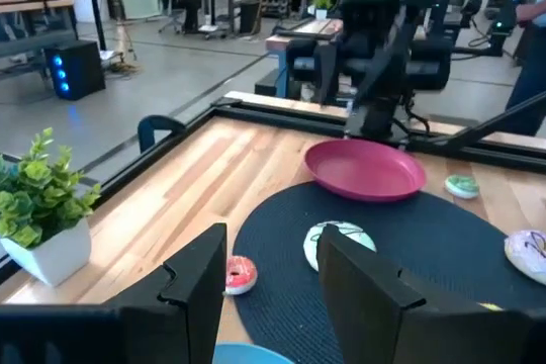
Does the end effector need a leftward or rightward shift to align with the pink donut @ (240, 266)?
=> left
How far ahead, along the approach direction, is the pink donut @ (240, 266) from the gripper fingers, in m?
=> 0.239
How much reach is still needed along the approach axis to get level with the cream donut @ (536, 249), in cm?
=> 24.8
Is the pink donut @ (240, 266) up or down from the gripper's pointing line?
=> down
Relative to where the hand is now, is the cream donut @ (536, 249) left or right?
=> right
